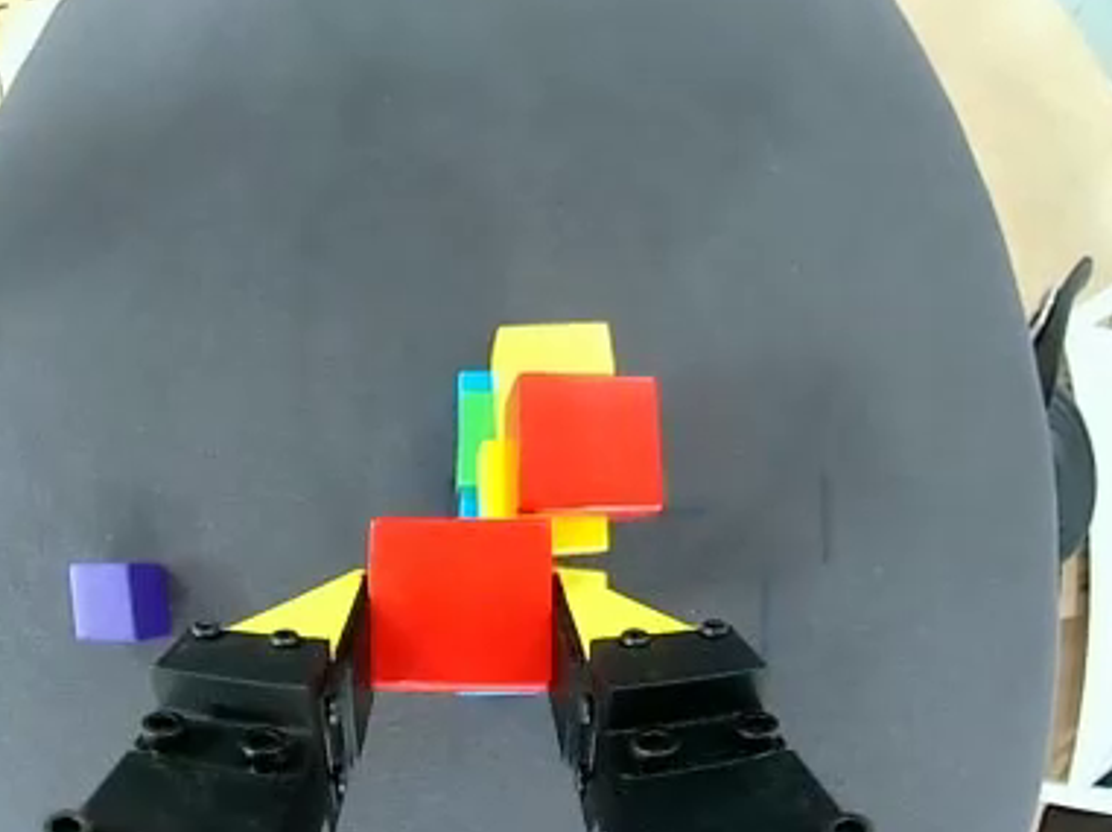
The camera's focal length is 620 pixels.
For the red cube near [585, 433], the width is 3.1 centimeters.
As for the purple cube near [118, 596] and the red cube near [585, 433], the farther away is the purple cube.
